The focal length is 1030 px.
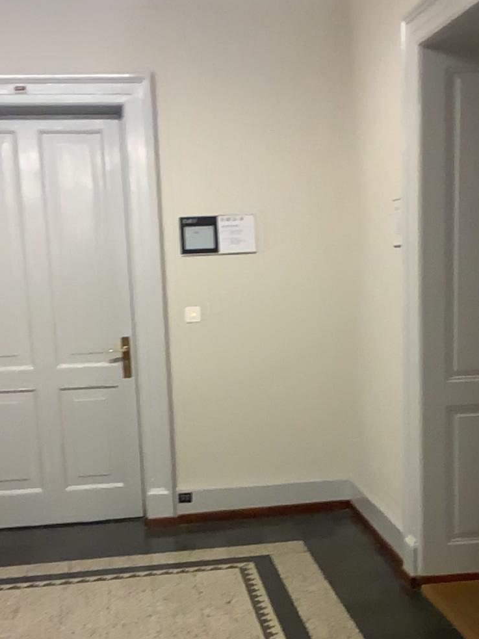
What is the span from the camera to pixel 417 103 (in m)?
4.36

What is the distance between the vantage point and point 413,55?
435 centimetres

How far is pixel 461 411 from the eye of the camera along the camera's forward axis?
454 cm

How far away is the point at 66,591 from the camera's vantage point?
4643mm

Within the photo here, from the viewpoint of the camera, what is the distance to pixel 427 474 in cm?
452

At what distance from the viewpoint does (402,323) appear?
4.61m

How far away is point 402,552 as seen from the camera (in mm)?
4615
